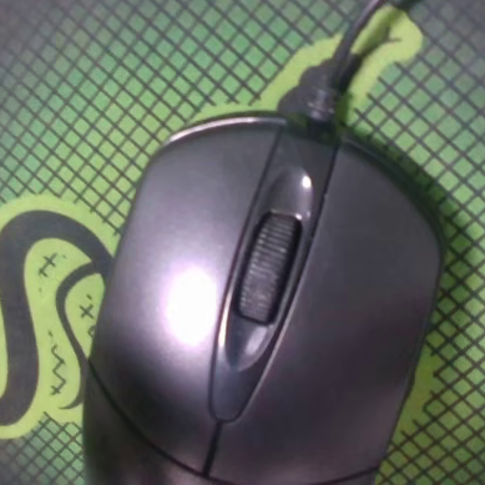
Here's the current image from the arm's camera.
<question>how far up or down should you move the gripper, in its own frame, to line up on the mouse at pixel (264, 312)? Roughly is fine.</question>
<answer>5 mm up</answer>
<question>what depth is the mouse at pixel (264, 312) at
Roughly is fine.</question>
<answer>131 mm</answer>
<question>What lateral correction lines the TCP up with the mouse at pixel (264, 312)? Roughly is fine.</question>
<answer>4 mm right</answer>
